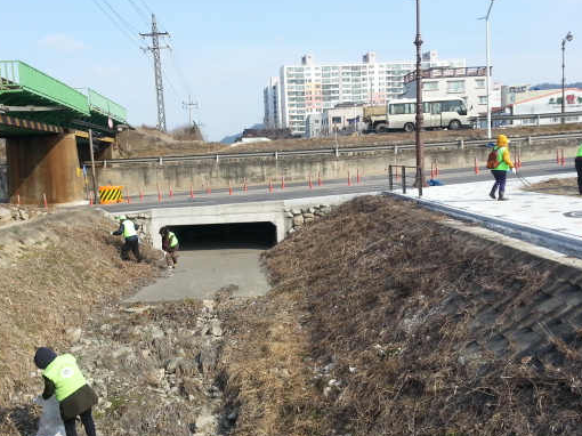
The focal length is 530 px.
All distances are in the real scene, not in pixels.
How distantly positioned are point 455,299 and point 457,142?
27.4 meters

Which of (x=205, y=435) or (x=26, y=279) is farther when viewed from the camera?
(x=26, y=279)

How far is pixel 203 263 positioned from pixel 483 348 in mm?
13901

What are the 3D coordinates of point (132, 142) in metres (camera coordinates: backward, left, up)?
(-42.89, 12.83, 6.15)

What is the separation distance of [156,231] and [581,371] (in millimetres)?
17596

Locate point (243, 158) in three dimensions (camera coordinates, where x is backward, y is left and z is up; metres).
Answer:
(-33.84, 3.03, 3.82)

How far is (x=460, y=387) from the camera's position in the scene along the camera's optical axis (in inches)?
223

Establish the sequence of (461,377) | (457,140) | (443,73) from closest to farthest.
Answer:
(461,377) → (457,140) → (443,73)

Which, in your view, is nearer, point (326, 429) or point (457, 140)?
point (326, 429)

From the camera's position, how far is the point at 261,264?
724 inches

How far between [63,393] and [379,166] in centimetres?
2906

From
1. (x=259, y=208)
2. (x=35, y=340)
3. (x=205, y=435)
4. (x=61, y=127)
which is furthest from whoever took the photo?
(x=61, y=127)

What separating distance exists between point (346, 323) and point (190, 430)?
3224 millimetres

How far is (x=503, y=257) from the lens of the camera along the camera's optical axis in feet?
26.2

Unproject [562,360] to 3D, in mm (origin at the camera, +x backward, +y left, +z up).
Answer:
(-5148, -2619, -1374)

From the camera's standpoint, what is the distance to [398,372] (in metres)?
6.63

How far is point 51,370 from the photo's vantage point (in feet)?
19.6

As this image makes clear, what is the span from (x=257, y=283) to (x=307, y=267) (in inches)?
63.3

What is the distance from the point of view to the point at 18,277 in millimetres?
11304

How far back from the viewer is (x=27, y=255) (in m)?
13.0

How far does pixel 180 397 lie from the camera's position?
814 centimetres

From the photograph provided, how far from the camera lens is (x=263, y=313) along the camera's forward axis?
11787mm

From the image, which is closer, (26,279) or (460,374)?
(460,374)
